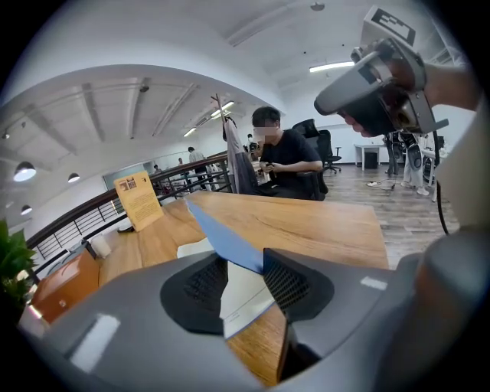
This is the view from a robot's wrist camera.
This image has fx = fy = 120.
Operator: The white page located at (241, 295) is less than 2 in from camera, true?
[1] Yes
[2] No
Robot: 2
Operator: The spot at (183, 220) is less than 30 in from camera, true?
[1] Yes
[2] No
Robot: 1
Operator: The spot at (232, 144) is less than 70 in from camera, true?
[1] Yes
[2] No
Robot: 1
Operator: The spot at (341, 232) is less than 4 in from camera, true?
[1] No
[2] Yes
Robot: 1
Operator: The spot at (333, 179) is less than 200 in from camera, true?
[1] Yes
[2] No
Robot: 1
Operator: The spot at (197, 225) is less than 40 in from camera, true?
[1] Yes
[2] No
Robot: 1
